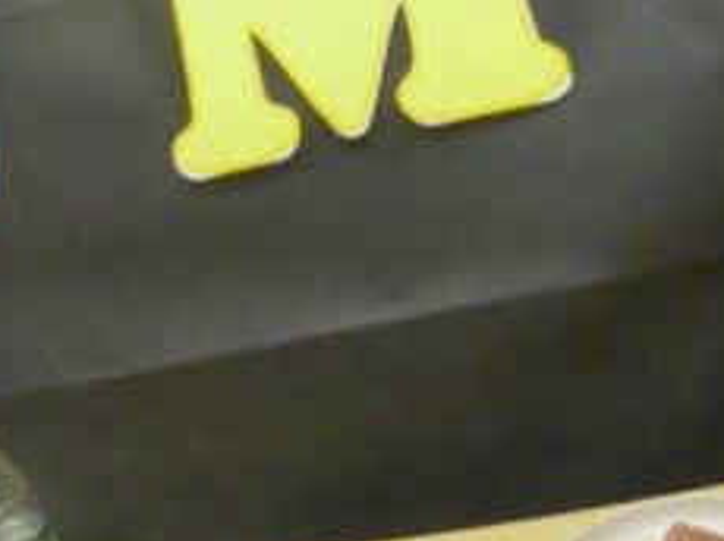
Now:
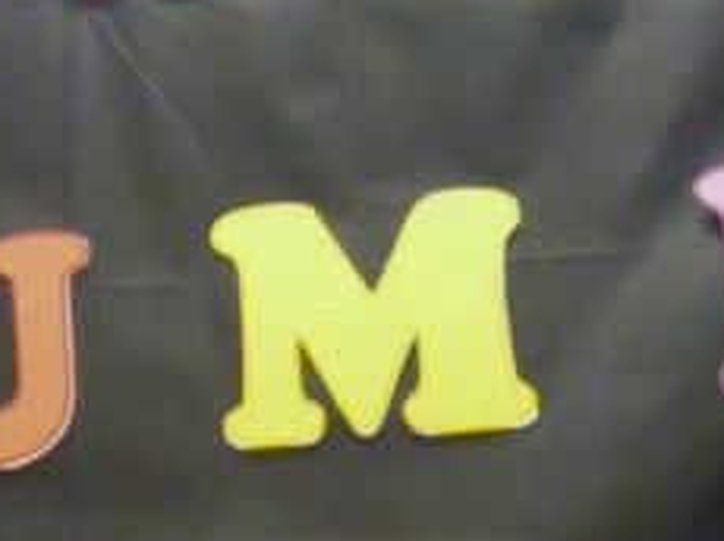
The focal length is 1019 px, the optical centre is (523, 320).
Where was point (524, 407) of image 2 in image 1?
[552, 75]
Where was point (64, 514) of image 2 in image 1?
[2, 304]
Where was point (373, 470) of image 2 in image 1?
[368, 183]
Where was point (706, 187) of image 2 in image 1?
out of view
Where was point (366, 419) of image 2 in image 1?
[352, 117]
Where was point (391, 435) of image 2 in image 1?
[387, 132]
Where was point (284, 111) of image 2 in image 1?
out of view
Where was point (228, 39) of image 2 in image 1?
out of view
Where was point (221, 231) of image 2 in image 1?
out of view
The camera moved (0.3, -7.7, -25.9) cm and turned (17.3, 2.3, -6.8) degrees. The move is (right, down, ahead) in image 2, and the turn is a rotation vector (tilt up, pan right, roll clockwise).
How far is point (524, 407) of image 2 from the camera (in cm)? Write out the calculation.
Match in image 1: (552, 75)
Lens distortion: too large to triangulate
Estimated depth ~ 115.3 cm
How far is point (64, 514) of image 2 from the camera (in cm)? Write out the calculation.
Match in image 1: (2, 304)
Lens distortion: too large to triangulate
Estimated depth ~ 108.8 cm
